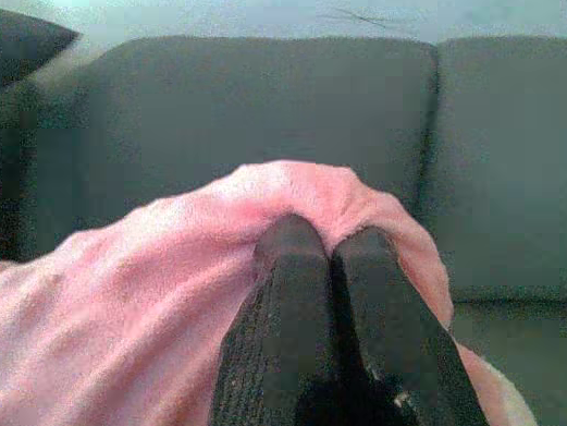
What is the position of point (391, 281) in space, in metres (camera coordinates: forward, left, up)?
(0.072, -0.017, -0.011)

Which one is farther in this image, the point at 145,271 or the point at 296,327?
the point at 145,271

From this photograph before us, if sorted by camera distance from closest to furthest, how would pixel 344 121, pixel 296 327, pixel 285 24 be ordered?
pixel 296 327
pixel 344 121
pixel 285 24

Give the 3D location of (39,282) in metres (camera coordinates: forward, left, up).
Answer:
(0.108, 0.060, -0.017)

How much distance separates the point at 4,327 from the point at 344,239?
0.259 feet

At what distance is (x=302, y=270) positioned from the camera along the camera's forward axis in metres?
0.07

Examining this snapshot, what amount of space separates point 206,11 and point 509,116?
0.57 metres

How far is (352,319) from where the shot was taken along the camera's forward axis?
0.07m

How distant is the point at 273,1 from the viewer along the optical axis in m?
0.80

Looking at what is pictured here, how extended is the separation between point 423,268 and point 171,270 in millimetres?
61

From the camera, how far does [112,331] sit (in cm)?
9.5

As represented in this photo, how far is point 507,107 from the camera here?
1.835ft

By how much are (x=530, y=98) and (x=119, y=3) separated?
760mm

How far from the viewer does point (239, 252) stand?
0.344 feet

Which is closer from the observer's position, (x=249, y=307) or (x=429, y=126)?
(x=249, y=307)

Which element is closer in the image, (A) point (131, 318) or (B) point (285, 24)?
(A) point (131, 318)

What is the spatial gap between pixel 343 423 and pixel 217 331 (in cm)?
3.8

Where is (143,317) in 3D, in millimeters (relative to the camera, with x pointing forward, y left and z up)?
(96, 30, -23)

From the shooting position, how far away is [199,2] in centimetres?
83.2

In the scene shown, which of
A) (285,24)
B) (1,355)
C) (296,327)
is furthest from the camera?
(285,24)

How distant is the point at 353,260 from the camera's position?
78 millimetres

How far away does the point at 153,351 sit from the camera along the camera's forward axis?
0.294 feet
